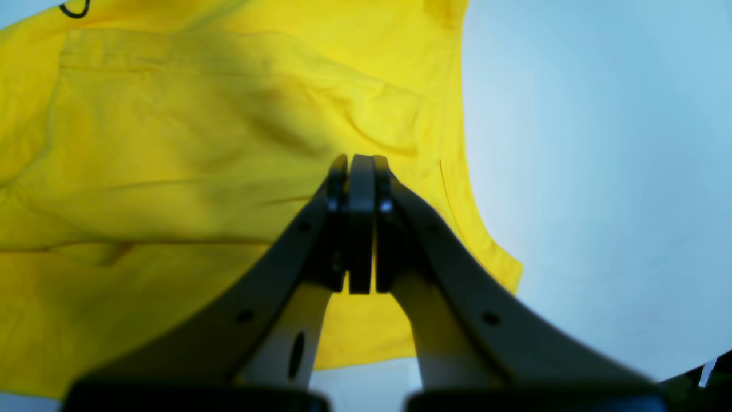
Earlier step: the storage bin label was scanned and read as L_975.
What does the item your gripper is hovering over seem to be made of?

It seems to be made of a soft, thin woven fabric.

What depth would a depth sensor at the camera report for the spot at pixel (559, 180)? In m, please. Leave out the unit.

0.21

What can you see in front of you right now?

I can see a crumpled yellow cloth on a pale surface, my dark gripper fingers, and a dark object with a white tag at the lower right edge.

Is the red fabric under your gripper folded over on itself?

The fabric is yellow, not red.

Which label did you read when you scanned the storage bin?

L_975

